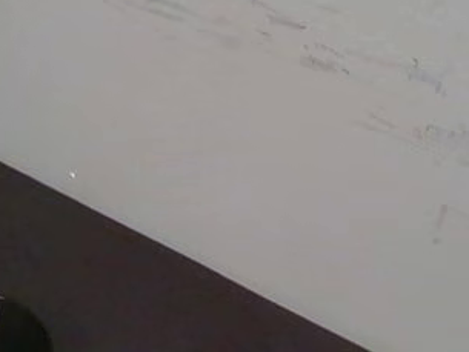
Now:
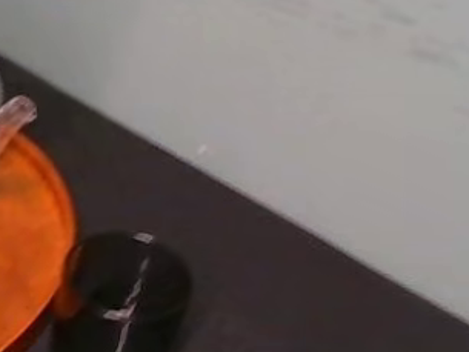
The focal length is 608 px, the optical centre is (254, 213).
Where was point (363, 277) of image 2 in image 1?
[260, 312]
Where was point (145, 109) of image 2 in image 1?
[0, 130]
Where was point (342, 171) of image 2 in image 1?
[230, 195]
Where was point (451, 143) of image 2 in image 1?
[348, 161]
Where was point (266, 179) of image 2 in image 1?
[146, 206]
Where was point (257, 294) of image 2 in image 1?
[140, 344]
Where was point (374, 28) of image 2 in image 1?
[259, 35]
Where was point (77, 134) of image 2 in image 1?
out of view
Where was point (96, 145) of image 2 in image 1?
out of view
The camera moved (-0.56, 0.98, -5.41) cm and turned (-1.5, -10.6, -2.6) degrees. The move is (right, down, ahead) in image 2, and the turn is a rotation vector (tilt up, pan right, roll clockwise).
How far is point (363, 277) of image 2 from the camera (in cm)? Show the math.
Same point in image 1: (260, 312)
Lens distortion: small
Without the rotation = (260, 312) rotated by (1.5, 10.6, 2.6) degrees = (369, 300)
Disparity in y = 300 − 277 = 23 px
Pixels from centre = 300 − 213 = 87 px
Depth = (focal length × move down − pixels from centre × move ahead) ÷ disparity = (608 × 0.98 − 87 × (-5.41)) ÷ 23 = (595.84 − (-470.67)) ÷ 23 = 1066.51 ÷ 23 = 46.4 cm
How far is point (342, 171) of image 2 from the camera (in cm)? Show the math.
Same point in image 1: (230, 195)
Lens distortion: small
Without the rotation = (230, 195) rotated by (1.5, 10.6, 2.6) degrees = (344, 180)
Disparity in y = 180 − 171 = 9 px, too small to triangulate
Estimated depth ≈ 48.0 cm
